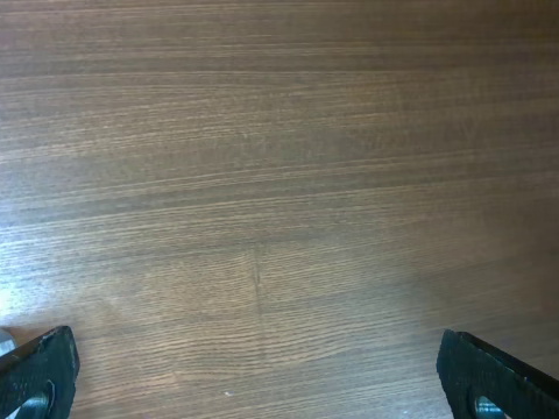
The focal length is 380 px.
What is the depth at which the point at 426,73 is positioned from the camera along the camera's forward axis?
39.1 centimetres

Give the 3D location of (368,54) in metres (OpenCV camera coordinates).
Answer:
(0.090, -0.158, 0.384)

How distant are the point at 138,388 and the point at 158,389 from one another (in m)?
0.017

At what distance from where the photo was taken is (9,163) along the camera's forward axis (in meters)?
0.312

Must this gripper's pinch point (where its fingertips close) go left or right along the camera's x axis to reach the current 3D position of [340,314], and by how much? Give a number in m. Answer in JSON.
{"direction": "right", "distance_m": 0.057}

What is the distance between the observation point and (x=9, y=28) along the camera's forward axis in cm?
33.2

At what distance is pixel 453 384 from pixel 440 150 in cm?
32.6

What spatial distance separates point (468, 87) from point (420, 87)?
53mm

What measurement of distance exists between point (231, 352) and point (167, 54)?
0.906 ft

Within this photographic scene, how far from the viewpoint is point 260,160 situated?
13.66 inches

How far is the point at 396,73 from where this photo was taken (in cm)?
38.5

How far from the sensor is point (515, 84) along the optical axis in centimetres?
40.5

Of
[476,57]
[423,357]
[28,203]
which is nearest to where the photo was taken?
[28,203]

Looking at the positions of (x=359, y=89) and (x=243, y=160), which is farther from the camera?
(x=359, y=89)

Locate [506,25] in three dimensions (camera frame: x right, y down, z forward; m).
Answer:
(0.248, -0.203, 0.418)

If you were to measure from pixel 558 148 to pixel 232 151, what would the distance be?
339 mm

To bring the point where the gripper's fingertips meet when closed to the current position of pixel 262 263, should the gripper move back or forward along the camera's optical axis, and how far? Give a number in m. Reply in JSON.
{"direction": "forward", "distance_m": 0.236}

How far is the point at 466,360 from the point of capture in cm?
8.5

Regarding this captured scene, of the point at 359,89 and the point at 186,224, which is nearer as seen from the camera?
the point at 186,224

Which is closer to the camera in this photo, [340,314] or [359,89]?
[340,314]

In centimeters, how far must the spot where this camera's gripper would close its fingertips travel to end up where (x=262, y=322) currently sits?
23.6

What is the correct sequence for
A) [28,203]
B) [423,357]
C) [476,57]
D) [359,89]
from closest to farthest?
[28,203] → [423,357] → [359,89] → [476,57]

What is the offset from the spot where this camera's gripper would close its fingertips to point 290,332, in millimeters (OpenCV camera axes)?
(12, 71, 229)

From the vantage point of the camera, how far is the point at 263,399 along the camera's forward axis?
311 mm

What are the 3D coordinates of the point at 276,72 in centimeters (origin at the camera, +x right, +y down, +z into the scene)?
(-0.3, -13.3, 36.5)

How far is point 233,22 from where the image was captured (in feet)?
1.204

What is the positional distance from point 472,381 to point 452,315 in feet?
0.973
